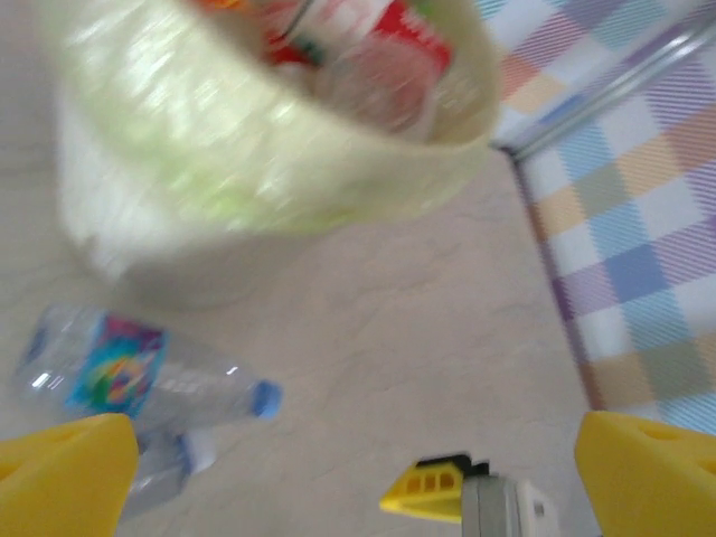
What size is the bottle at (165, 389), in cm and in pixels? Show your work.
True size ~ 17.6 cm
Edge pixels: (30, 346), (249, 416)
Size in the image = sqrt((249 - 30)**2 + (416 - 346)**2) = 230 px
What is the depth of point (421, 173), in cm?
22.6
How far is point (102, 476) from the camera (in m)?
0.081
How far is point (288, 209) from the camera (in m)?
0.223
